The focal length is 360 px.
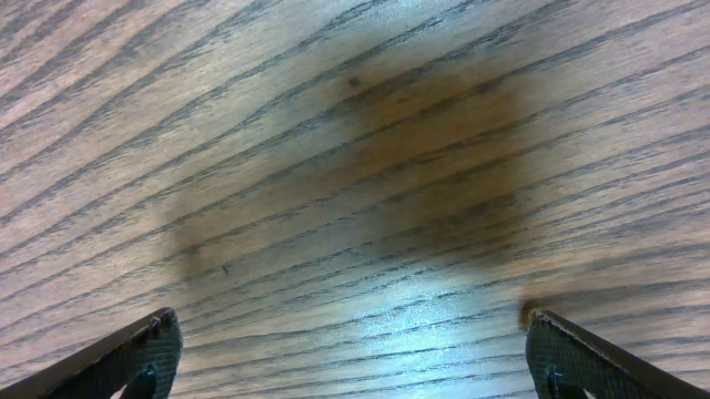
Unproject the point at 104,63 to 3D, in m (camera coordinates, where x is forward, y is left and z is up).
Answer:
(0.092, 0.064, 0.035)

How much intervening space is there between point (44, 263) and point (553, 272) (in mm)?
153

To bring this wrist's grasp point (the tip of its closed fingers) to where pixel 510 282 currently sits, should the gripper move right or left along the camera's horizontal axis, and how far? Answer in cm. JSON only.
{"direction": "right", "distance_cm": 4.3}

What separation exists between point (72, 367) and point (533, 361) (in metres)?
0.101

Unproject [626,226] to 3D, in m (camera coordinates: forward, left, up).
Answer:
(0.089, -0.068, -0.007)

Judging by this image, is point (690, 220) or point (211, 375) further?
point (211, 375)

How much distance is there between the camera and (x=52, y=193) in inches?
4.17

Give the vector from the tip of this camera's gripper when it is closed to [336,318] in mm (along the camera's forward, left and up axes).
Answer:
(12, 4, -1)

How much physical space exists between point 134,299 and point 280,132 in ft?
0.244

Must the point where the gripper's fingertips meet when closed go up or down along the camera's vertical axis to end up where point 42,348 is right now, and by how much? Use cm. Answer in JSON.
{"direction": "down", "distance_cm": 1.8}

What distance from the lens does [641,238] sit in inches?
3.50

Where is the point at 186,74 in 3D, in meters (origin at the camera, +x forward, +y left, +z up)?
(0.090, 0.042, 0.031)

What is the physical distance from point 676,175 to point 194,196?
12.1 centimetres

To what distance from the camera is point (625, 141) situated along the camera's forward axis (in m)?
0.083

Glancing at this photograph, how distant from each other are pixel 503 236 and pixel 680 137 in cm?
4.4

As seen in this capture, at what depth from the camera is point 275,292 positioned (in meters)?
0.107

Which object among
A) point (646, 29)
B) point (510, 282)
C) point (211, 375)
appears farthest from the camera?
point (211, 375)

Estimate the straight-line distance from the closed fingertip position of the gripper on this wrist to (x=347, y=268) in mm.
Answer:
16

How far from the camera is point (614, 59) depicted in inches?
3.07

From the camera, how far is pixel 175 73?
3.57 inches

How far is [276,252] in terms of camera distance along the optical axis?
103mm

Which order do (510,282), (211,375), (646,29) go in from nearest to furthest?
(646,29) → (510,282) → (211,375)

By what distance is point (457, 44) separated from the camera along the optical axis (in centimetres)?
8.1

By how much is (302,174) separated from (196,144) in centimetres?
3.0

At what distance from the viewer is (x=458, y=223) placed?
0.307 feet

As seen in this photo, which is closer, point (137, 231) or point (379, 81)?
point (379, 81)

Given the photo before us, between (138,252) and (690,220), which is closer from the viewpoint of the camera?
(690,220)
